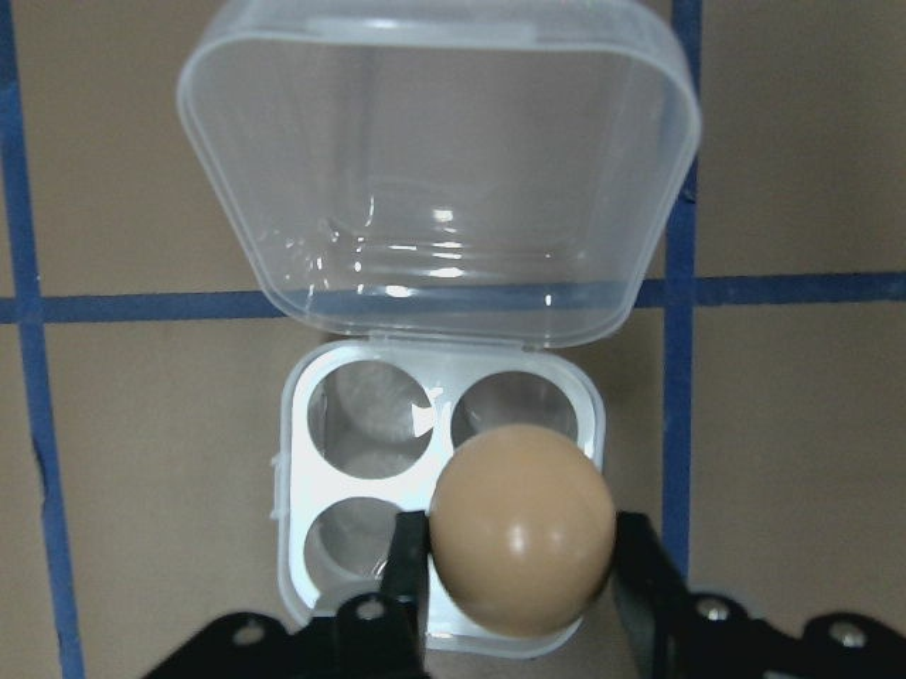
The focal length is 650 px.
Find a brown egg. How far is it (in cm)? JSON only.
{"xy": [524, 515], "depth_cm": 13.0}
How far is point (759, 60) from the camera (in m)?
0.22
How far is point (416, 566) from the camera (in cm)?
12.7
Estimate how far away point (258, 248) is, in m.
0.23
